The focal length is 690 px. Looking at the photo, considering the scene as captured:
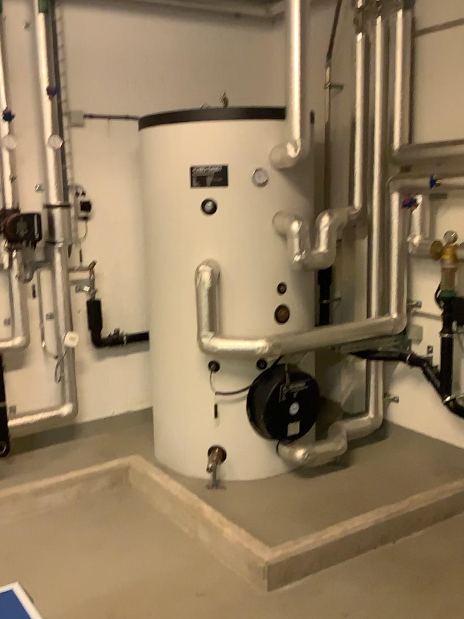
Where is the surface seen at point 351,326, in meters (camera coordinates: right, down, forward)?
(0.64, 0.09, 3.71)

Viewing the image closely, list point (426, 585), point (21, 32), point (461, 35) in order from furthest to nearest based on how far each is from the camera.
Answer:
point (21, 32), point (461, 35), point (426, 585)

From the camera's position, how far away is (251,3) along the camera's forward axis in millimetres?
4705

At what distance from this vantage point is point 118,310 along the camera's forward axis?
14.8 ft

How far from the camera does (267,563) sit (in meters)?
2.77

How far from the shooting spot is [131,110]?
169 inches

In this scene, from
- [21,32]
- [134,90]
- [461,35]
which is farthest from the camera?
[134,90]

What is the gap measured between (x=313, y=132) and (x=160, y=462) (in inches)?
90.7

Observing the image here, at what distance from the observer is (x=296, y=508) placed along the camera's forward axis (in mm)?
3399

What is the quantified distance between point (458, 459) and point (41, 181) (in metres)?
2.87

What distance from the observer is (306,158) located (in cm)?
452

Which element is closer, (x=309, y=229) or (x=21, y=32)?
(x=309, y=229)

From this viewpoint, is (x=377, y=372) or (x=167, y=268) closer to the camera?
(x=167, y=268)

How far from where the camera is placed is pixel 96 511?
11.2ft

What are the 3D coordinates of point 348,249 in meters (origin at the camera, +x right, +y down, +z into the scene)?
(0.71, -0.37, 4.20)

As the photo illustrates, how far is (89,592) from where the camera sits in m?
2.74

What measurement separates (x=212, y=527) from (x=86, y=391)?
1629 millimetres

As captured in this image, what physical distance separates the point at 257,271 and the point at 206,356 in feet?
1.71

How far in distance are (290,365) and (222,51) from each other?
2.21 meters

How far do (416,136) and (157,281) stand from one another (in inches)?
65.1

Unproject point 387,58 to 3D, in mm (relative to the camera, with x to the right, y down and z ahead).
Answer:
(875, -1414, 3887)

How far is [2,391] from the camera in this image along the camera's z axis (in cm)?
375

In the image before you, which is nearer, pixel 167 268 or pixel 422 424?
pixel 167 268
